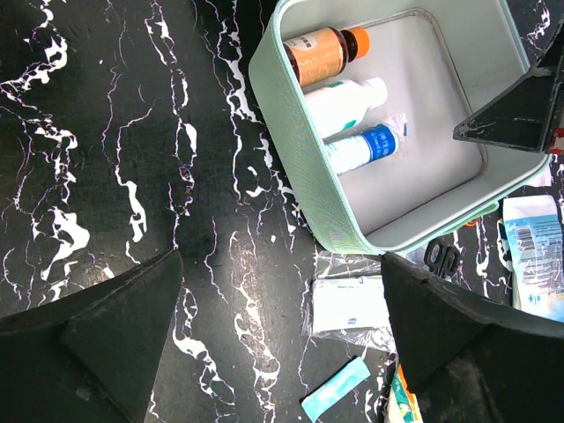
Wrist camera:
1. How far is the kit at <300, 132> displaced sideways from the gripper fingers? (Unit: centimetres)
right 1.4 cm
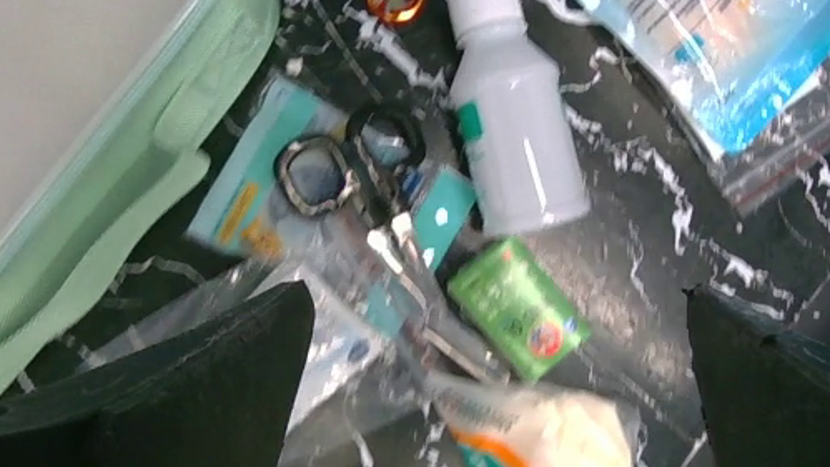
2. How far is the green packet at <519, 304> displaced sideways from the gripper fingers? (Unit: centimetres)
right 0.9 cm
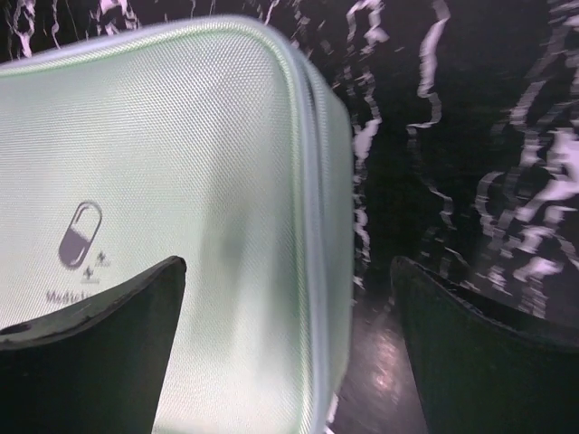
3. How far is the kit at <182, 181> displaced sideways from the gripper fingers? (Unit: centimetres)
left 5.2 cm
